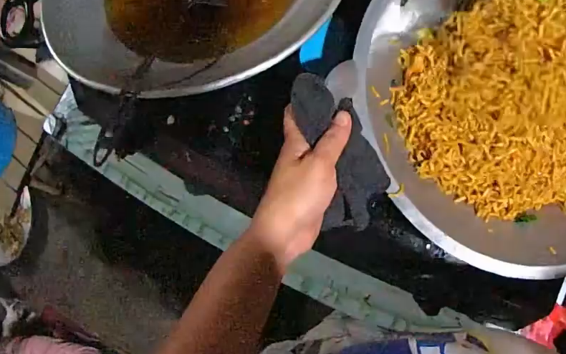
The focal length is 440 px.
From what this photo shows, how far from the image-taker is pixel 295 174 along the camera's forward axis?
0.314 m

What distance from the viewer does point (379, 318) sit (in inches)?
22.15

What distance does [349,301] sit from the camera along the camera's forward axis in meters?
0.566

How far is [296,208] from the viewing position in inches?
12.35
